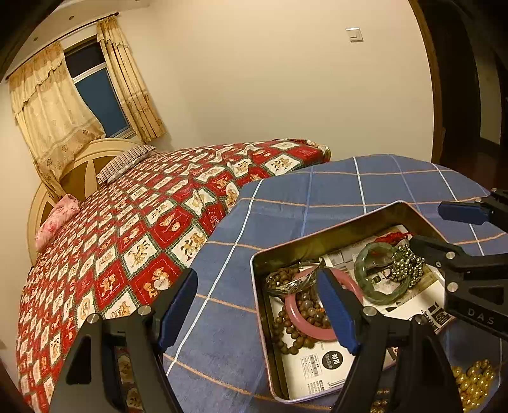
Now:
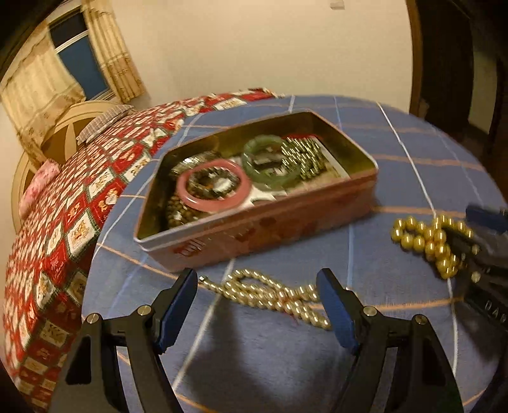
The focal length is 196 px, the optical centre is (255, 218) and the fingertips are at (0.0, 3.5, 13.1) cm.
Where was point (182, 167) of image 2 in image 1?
[292, 287]
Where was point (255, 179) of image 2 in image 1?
[368, 294]
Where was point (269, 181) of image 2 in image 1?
[384, 298]
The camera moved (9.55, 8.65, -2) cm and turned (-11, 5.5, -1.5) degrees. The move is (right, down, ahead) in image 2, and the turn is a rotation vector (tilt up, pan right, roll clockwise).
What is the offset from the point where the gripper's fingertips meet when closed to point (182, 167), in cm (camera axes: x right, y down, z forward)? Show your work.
Same point in image 1: (292, 287)
Lens distortion: too large to triangulate
Depth ≈ 20.2 cm
Right of the camera ≈ -8.2 cm
Down from the camera ≈ -5.7 cm
From the fingertips = (right, down, depth) - fingertips = (-8.2, -5.7, 20.2) - (0.0, 3.5, 13.1) = (-8.2, -9.2, 7.1) cm
Would the fingertips close on that exact spot? no
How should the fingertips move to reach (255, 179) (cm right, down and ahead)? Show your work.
Same point in image 1: (368, 294)
Lens distortion: too large to triangulate
Depth ≈ 19.5 cm
Right of the camera = (x - centre x) × depth / focal length = (255 - 255) × 19.5 / 196 = 0.0 cm
Down from the camera = (y - centre y) × depth / focal length = (179 - 218) × 19.5 / 196 = -3.9 cm
From the fingertips = (right, down, depth) - fingertips = (0.0, -3.9, 19.5) - (0.0, 3.5, 13.1) = (0.0, -7.4, 6.4) cm
Would the fingertips close on that exact spot? no
